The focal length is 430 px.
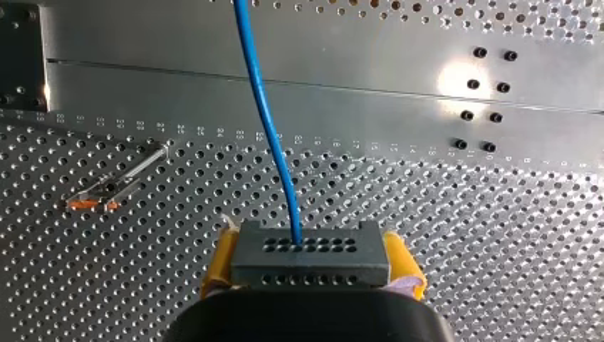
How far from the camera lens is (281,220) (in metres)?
0.47

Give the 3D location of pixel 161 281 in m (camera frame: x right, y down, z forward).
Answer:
(-0.161, 0.112, 0.488)

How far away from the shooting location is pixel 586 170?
453 millimetres

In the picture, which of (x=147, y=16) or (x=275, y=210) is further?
(x=275, y=210)

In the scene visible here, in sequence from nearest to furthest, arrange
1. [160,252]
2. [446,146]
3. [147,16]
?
1. [147,16]
2. [446,146]
3. [160,252]

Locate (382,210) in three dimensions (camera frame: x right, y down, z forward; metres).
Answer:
(0.085, 0.030, 0.465)

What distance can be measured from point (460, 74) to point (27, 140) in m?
0.44

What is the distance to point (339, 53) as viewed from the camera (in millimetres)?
415

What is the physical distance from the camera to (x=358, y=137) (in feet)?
1.45

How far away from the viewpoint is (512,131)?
1.443 feet

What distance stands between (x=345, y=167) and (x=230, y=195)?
4.98 inches

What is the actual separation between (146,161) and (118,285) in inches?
7.02

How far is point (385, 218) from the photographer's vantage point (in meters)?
0.47

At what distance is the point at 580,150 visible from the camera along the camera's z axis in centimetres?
44.6

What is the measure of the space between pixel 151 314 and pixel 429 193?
0.34 metres

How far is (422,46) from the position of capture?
0.41 m

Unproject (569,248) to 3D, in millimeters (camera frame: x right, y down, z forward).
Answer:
(297, 73, 482)

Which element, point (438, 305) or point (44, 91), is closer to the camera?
point (44, 91)

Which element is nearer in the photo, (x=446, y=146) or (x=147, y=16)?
(x=147, y=16)

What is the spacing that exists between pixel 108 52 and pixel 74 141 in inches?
3.89

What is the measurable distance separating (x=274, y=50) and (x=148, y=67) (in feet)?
0.40

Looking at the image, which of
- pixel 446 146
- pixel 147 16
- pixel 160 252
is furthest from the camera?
pixel 160 252

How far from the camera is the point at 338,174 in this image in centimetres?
45.2
